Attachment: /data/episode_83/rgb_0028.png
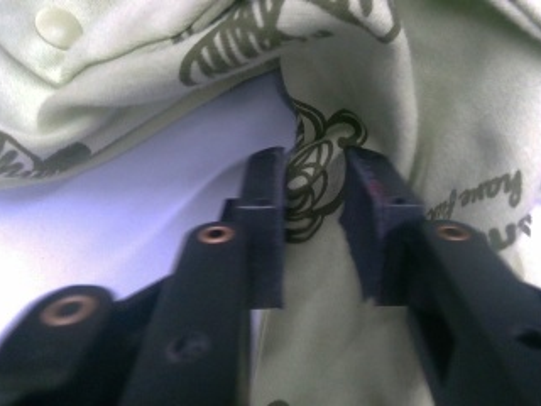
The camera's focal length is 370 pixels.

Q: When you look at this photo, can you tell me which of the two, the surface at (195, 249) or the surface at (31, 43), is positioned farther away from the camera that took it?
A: the surface at (31, 43)
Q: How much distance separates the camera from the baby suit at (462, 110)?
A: 9.5 cm
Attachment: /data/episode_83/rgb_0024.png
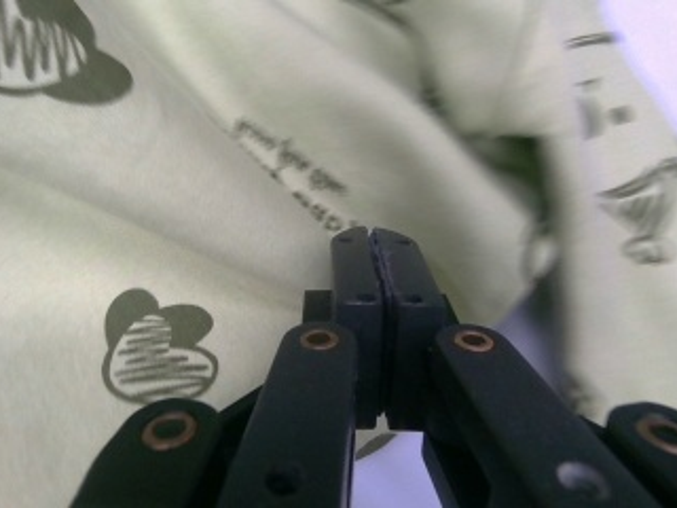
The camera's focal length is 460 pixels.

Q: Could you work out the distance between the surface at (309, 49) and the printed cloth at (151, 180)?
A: 5.2 cm
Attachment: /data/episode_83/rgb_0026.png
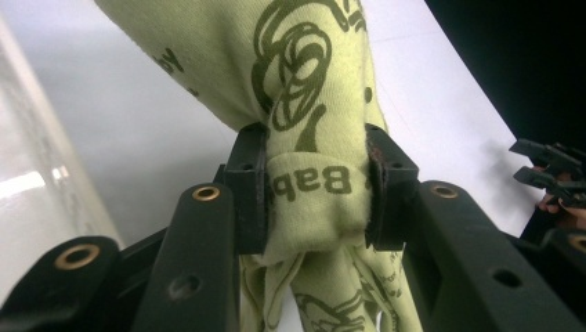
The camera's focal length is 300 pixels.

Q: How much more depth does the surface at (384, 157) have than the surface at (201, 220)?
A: 2.1 cm
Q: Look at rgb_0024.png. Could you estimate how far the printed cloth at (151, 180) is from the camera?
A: 11.5 cm
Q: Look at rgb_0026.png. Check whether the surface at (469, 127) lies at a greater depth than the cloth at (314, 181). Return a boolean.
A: true
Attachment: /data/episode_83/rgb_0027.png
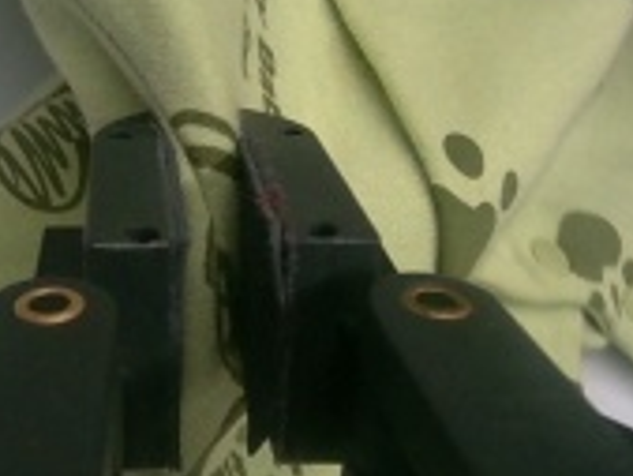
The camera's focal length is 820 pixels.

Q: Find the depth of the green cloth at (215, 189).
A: 10.4 cm
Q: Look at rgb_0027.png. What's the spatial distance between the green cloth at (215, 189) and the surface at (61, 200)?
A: 4.5 cm
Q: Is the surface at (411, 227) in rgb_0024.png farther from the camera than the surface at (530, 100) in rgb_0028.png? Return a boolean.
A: true
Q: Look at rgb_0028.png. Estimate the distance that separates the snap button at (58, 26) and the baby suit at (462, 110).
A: 11.3 cm
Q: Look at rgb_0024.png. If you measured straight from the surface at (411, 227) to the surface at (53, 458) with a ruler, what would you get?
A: 9.8 cm
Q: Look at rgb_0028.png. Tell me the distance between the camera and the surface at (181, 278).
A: 6.6 cm
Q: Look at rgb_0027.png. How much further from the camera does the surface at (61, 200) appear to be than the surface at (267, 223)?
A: 4.5 cm
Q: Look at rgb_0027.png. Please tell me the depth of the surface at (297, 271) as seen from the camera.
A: 8.6 cm
